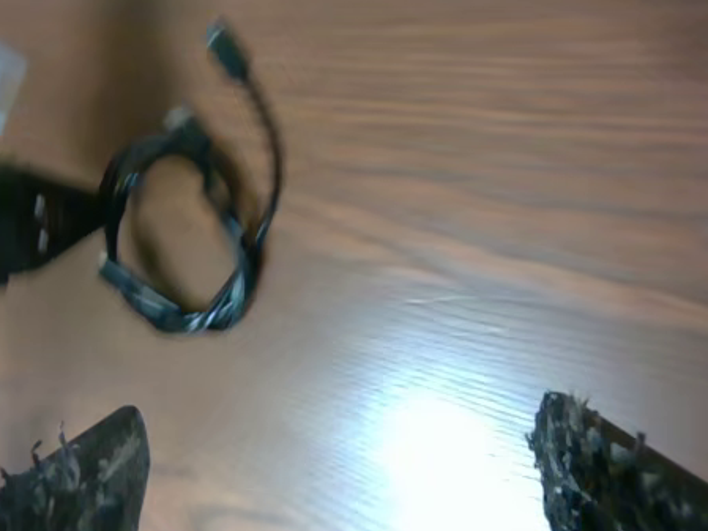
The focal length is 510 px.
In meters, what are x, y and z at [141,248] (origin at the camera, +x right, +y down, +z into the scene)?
(-0.158, -0.013, 0.371)

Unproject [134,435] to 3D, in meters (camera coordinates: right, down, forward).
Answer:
(-0.040, 0.031, 0.090)

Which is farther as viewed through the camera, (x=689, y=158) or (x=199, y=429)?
(x=199, y=429)

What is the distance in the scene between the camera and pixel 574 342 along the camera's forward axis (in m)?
0.241

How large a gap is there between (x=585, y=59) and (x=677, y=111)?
0.140ft

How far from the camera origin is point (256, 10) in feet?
0.985

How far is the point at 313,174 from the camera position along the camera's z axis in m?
0.295

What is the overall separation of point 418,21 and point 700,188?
14.8 cm

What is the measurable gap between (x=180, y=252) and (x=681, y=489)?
0.332 meters

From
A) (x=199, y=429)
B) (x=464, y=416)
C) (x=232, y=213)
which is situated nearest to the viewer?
(x=464, y=416)

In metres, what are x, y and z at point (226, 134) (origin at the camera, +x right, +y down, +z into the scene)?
(-0.081, -0.083, 0.321)

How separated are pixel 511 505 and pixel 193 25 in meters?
0.337

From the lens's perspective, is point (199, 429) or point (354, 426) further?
point (199, 429)

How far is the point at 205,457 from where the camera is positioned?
1.190 feet

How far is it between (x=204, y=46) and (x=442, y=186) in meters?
0.182

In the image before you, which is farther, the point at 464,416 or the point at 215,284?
the point at 215,284

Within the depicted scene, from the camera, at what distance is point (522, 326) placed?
0.251 m

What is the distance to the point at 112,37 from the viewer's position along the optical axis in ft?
1.179

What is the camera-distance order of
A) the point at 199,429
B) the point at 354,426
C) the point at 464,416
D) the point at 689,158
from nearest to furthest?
the point at 689,158
the point at 464,416
the point at 354,426
the point at 199,429

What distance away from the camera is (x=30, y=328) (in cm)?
45.2

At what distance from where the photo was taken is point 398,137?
0.882 ft

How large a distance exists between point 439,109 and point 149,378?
0.286 metres

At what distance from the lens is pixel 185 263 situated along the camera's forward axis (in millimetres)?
351
